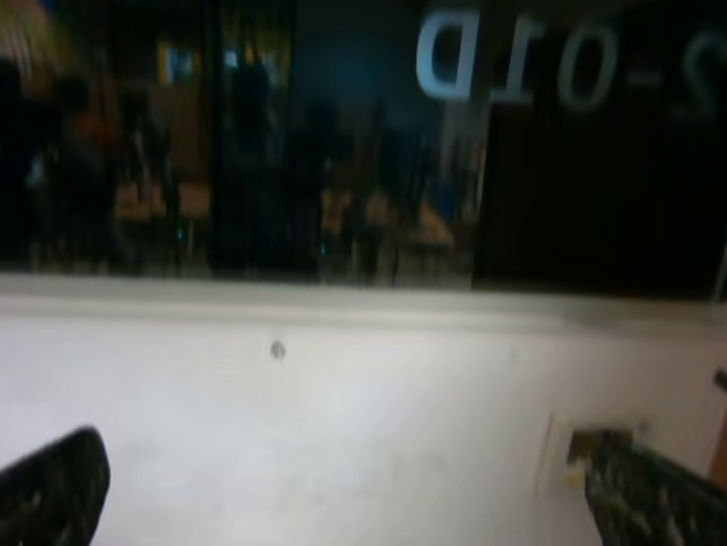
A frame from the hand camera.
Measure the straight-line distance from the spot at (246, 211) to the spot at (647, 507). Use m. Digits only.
0.546

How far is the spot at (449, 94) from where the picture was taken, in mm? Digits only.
556

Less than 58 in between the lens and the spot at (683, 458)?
Yep.

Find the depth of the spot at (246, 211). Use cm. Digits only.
58.0

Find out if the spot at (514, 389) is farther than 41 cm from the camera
Yep.

